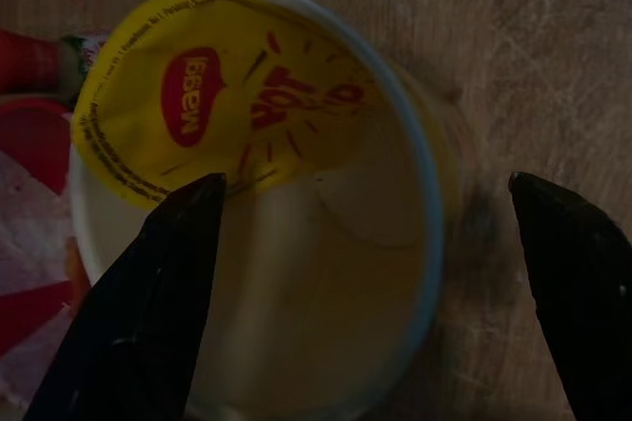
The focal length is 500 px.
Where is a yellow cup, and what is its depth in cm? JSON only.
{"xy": [274, 204], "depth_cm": 18.8}
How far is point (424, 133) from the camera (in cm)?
9.5
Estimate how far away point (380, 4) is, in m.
0.197
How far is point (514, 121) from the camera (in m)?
0.179
